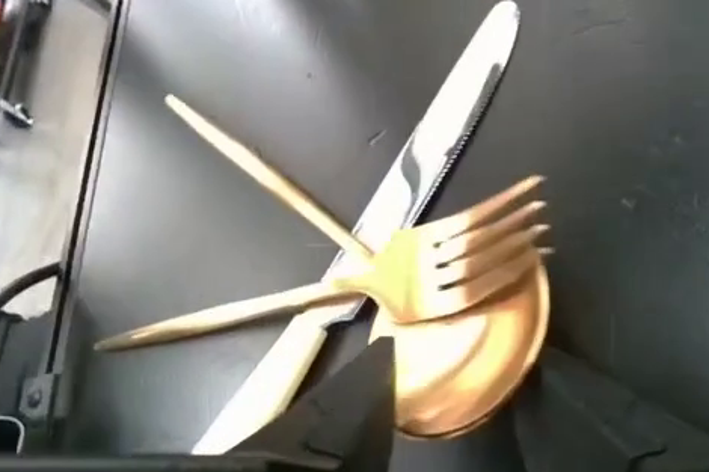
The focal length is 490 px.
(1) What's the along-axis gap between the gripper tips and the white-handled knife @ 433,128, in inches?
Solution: roughly 1.8 inches
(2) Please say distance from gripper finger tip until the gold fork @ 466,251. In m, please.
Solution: roughly 0.026 metres
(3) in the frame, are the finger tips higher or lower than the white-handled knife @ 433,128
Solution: lower
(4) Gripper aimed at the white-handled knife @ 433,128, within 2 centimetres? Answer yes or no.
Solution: no
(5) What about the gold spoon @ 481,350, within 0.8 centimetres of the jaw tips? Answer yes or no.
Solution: no
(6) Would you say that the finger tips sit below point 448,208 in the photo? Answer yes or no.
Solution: yes
